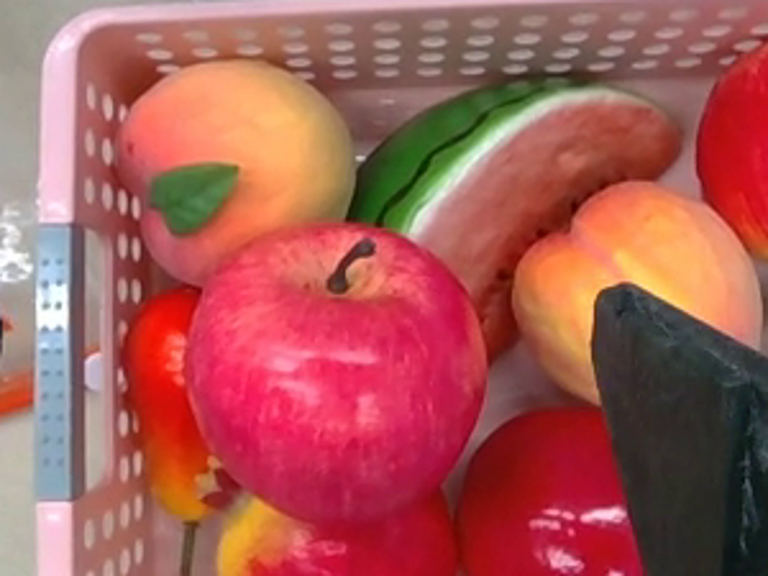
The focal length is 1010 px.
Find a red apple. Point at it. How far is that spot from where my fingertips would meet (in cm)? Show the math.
Where the fingertips would meet: at (293, 307), depth: about 15.0 cm
Red apple: at (339, 367), depth: about 24.1 cm
Forward = object depth - fingertip depth = 24.1 - 15.0 = 9.1 cm
Right of the fingertips: about 1.0 cm
Down from the fingertips: about 2.4 cm
Straight-line distance = sqrt(forward^2 + right^2 + down^2) = sqrt(9.1^2 + 1.0^2 + 2.4^2) = 9.5 cm
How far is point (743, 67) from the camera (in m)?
0.312
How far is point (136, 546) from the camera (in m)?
0.329
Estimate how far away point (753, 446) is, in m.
0.098
